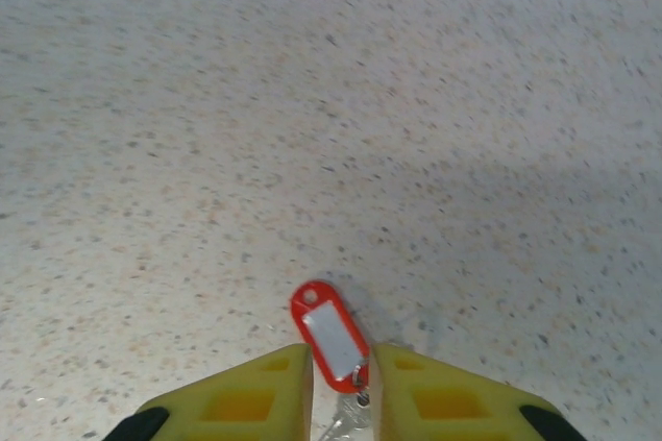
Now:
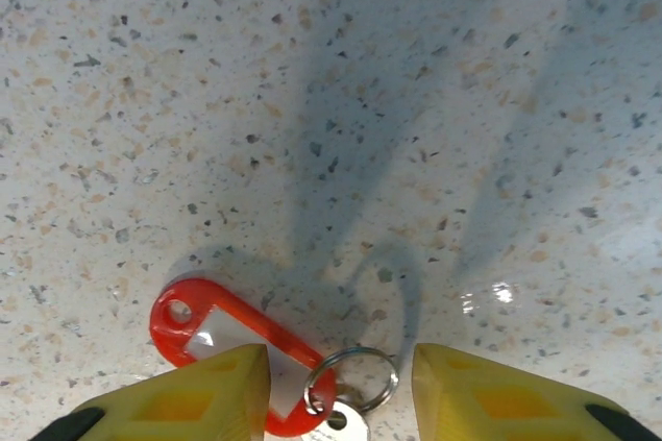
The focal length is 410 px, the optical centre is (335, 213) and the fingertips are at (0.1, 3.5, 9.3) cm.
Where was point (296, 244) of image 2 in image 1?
[383, 288]
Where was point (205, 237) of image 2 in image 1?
[340, 265]
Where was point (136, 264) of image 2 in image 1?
[300, 263]
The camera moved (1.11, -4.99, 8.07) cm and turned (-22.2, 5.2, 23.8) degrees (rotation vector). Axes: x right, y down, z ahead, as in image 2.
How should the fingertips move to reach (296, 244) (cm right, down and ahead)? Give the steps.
Match in image 1: (383, 288)
Lens distortion: small
With the camera's turn undone = (383, 288) rotated by (22.2, -5.2, -23.8) degrees = (340, 113)
Disparity in y = 113 − 244 = -131 px
Pixels from centre = 113 − 213 = -100 px
Depth = (focal length × move down − pixels from centre × move ahead) / disparity = (410 × (-4.99) − (-100) × 8.07) / (-131) = (-2045.9 − (-807)) / (-131) = -1238.9 / (-131) = 9.5 cm
Right of the camera = (x − centre x) × depth / focal length = (296 − 335) × 9.5 / 410 = -0.9 cm
Down from the camera = (y − centre y) × depth / focal length = (244 − 213) × 9.5 / 410 = 0.7 cm
From the fingertips = (right, down, depth) − fingertips = (-0.9, 0.7, 9.5) − (0.1, 3.5, 9.3) = (-1.0, -2.8, 0.2) cm
Between the fingers? no
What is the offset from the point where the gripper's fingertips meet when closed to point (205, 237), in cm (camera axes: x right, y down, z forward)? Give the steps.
Match in image 1: (340, 265)
Lens distortion: small
With the camera's turn undone = (340, 265) rotated by (22.2, -5.2, -23.8) degrees = (291, 109)
Disparity in y = 109 − 237 = -128 px
Pixels from centre = 109 − 213 = -104 px
Depth = (focal length × move down − pixels from centre × move ahead) / disparity = (410 × (-4.99) − (-104) × 8.07) / (-128) = (-2045.9 − (-839.28)) / (-128) = -1206.62 / (-128) = 9.4 cm
Right of the camera = (x − centre x) × depth / focal length = (205 − 335) × 9.4 / 410 = -3.0 cm
Down from the camera = (y − centre y) × depth / focal length = (237 − 213) × 9.4 / 410 = 0.6 cm
From the fingertips = (right, down, depth) − fingertips = (-3.0, 0.6, 9.4) − (0.1, 3.5, 9.3) = (-3.1, -2.9, 0.1) cm
Between the fingers? no
